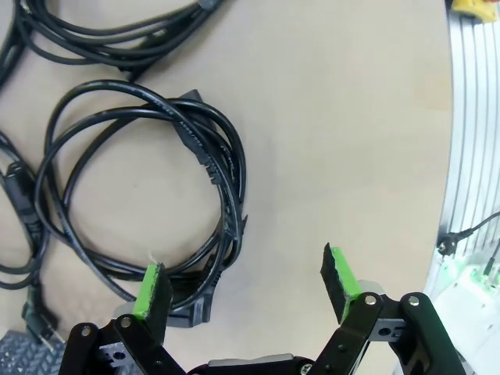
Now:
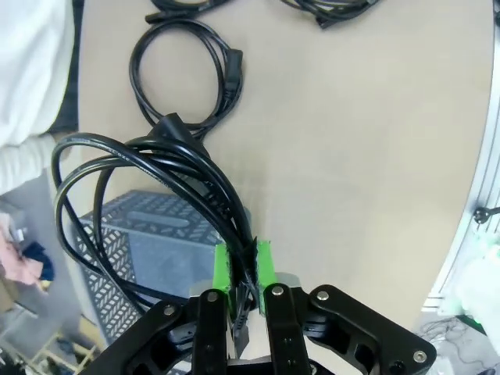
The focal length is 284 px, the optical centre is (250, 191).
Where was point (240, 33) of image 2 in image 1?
[29, 126]
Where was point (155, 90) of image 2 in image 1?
out of view
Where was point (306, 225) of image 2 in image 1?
[204, 356]
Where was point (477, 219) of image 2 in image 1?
[442, 251]
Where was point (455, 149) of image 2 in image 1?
[404, 215]
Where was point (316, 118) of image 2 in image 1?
[163, 233]
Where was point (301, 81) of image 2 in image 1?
[124, 182]
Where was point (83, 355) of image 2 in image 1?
out of view
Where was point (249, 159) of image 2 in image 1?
[100, 298]
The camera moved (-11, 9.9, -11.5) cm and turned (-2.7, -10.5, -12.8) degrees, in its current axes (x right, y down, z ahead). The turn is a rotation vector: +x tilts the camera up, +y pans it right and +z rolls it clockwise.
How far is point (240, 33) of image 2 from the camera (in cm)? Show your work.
In image 1: (29, 126)
Lens distortion: too large to triangulate
Estimated depth ≈ 30.8 cm
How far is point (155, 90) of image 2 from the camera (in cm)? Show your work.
In image 1: out of view, so can't triangulate
Estimated depth ≈ 35.2 cm
